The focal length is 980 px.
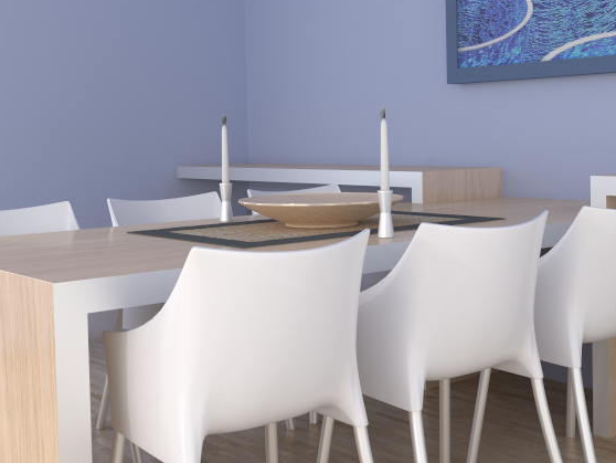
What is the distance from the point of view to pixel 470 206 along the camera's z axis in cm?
357

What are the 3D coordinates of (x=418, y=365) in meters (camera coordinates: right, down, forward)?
(0.25, 0.30, 2.24)

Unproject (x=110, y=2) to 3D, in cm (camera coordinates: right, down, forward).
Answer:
(-99, -115, 486)

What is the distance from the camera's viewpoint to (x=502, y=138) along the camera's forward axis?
13.1 feet

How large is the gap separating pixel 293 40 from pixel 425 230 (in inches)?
120

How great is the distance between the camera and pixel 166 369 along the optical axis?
74.8 inches

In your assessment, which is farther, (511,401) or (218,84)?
(218,84)

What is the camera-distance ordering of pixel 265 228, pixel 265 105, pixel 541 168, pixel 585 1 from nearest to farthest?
pixel 265 228
pixel 585 1
pixel 541 168
pixel 265 105

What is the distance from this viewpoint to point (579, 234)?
2.56m

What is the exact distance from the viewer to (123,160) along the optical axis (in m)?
4.97

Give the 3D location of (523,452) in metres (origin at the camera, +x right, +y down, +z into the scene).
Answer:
(0.67, 0.68, 3.05)

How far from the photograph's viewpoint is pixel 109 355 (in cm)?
209

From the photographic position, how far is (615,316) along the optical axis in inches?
105

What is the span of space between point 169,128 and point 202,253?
340 cm

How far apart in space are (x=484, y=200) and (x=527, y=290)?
1.48 metres

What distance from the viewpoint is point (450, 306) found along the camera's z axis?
2.24 metres

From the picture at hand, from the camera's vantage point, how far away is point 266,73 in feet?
17.2

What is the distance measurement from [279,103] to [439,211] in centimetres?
201

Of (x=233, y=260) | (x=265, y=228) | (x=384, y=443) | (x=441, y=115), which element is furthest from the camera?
(x=441, y=115)

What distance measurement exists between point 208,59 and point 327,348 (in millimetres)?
3480

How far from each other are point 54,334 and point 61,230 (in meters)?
1.35

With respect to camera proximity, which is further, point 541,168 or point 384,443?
point 541,168

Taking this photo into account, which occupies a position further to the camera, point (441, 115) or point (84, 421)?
point (441, 115)
